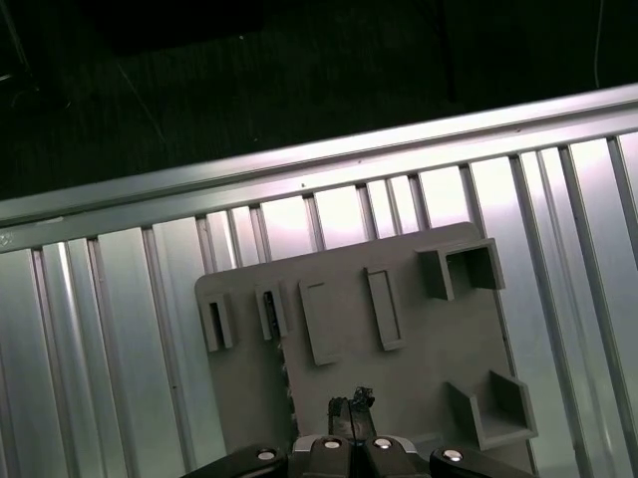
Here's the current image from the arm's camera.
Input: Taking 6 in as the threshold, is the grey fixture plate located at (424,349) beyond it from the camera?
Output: yes
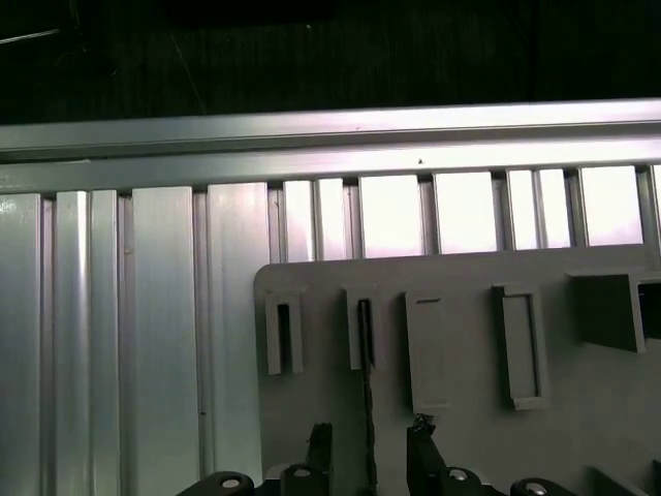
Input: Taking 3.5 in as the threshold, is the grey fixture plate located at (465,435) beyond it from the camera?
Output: yes
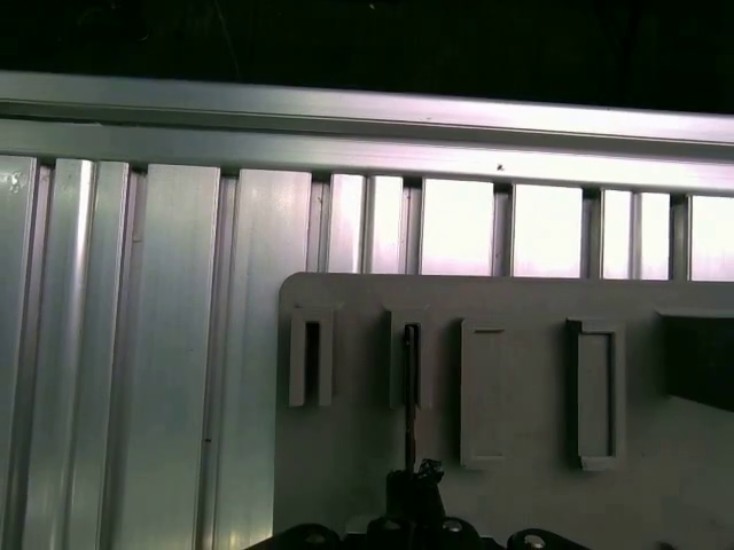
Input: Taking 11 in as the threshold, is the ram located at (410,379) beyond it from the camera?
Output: no
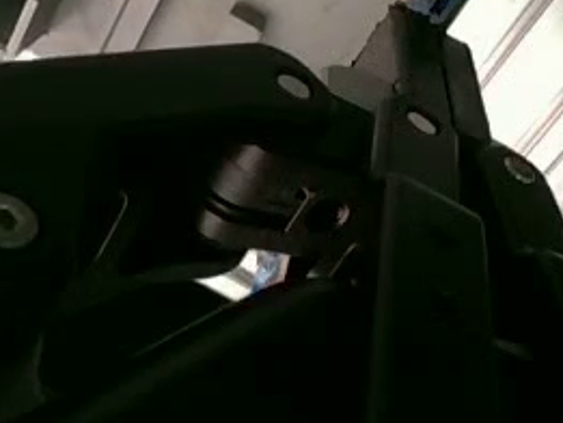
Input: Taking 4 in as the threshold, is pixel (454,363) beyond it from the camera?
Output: no
